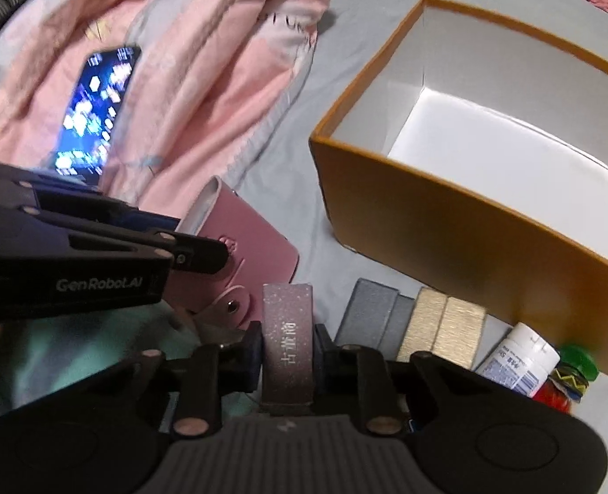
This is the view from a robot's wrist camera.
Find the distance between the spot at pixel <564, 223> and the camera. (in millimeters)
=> 225 millimeters or so.
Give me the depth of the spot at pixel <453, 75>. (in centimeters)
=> It's about 28.3 centimeters away.
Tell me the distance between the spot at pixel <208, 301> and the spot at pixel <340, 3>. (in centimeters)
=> Close to 54.3 centimeters.
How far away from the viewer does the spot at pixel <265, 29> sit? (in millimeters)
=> Close to 319 millimeters.
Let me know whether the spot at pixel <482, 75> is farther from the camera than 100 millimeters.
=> Yes
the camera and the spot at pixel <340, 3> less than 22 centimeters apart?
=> No
